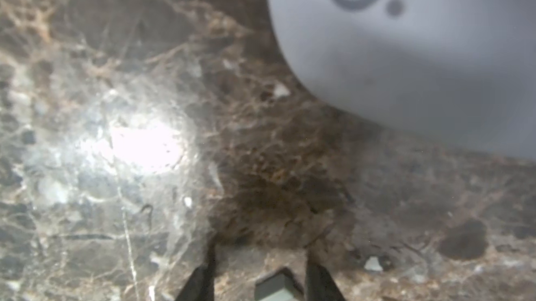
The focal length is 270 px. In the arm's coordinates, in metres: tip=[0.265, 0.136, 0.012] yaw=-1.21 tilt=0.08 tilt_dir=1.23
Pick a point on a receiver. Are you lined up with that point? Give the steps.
Receiver: pixel (278, 296)
Going straight down, the gripper lands at: (257, 271)
Error right in the image ≈ 0.008 m
Error up in the image ≈ -0.008 m
Image right, in the arm's axes = (cos(yaw), sin(yaw)) = (cos(-1.21), sin(-1.21)) = (0.353, -0.936)
Image up, in the arm's axes = (-sin(yaw), cos(yaw)) = (0.936, 0.353)
Move = error right × image right + error up × image up = 0.008 × (0.353, -0.936) + (-0.008) × (0.936, 0.353) = (-0.005, -0.010) m
New position = tip + move = (0.265, 0.136) + (-0.005, -0.010) = (0.260, 0.126) m
Distance to move = √((-0.005)² + (-0.010)²) = 0.011 m
Lined up (within 0.02 m)? 0.011 < 0.02, so yes
